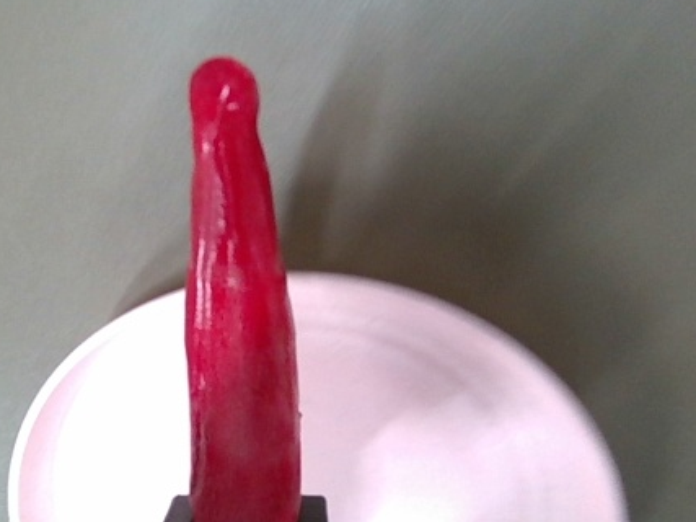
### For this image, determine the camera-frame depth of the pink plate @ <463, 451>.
Around 0.203m

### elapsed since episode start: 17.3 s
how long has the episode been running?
It has been running for 17.3 s.

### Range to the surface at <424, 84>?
Around 0.177m

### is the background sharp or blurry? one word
Blurry

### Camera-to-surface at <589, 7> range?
Around 0.170m

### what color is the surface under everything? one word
Grey

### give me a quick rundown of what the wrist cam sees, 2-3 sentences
A glossy red chili pepper is held upright in the frame, with dark gripper tips just visible at the bottom edge. Behind it is a pale pink plate on a plain grey surface. A soft shadow falls on the surface beyond the plate.

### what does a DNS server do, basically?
Translates domain names into IP addresses

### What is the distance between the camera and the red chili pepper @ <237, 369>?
Around 0.124m

